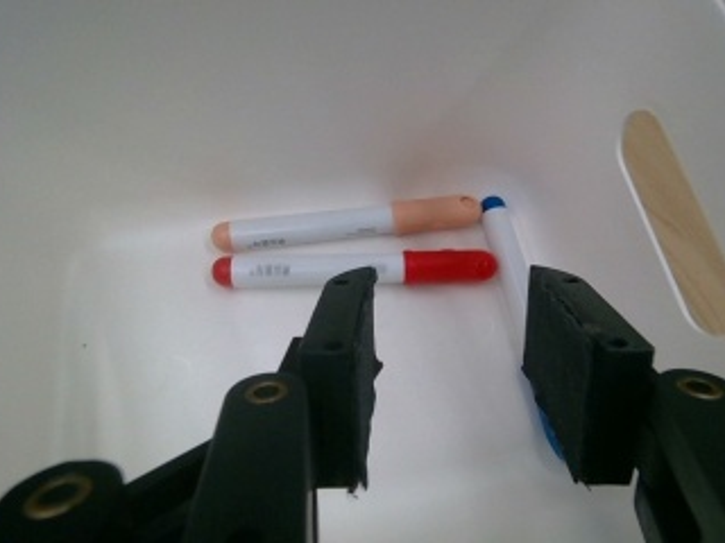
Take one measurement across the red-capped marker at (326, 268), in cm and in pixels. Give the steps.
True span ≈ 13.7 cm
Opposite edges: (213, 271), (497, 265)
Span in the image = sqrt((497 - 213)^2 + (271 - 265)^2) = 284 px
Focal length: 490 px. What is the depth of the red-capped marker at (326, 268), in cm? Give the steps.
Distance = focal length * true span / span in the image = 490 * 13.7 / 284 = 23.6 cm
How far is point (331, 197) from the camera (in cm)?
25.3
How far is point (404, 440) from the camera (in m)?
0.220
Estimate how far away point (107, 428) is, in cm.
20.8
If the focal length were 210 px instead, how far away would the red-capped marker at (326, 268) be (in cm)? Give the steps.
Distance = focal length * true span / span in the image = 210 * 13.7 / 284 = 10.1 cm
